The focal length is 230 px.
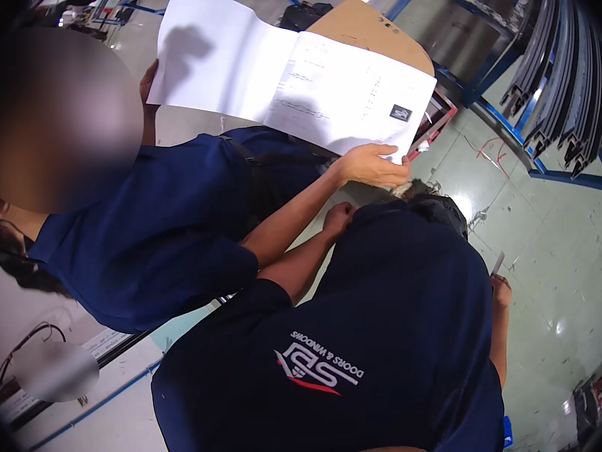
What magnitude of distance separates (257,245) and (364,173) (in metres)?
0.237

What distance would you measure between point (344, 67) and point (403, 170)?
32.9 cm

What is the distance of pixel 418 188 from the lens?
1187 millimetres

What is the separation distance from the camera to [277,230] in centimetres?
41.3

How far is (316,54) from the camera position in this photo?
1.607 feet

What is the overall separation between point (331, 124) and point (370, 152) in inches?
7.77

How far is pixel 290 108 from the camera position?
1.815 feet

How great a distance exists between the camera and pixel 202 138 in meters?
0.468

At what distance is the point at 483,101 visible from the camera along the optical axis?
0.774 meters

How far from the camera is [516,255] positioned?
992 millimetres

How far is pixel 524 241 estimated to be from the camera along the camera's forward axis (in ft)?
3.123

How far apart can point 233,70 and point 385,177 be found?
17.54 inches

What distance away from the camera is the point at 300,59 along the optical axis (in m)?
0.501

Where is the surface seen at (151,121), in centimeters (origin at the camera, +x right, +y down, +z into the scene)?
(-36.0, -25.2, 42.8)

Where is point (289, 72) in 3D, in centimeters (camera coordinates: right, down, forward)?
(-3.1, -40.5, 51.2)

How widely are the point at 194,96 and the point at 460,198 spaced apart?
1352 millimetres

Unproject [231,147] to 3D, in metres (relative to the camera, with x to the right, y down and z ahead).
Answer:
(-0.147, -0.166, 0.454)

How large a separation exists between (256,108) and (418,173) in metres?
0.990
